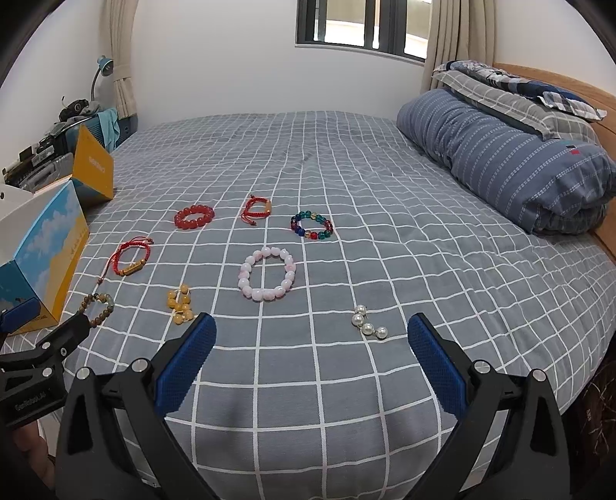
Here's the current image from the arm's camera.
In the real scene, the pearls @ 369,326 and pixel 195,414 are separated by 0.177m, point to point.
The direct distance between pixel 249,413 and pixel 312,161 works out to 0.626m.
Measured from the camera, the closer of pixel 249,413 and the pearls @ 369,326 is pixel 249,413.
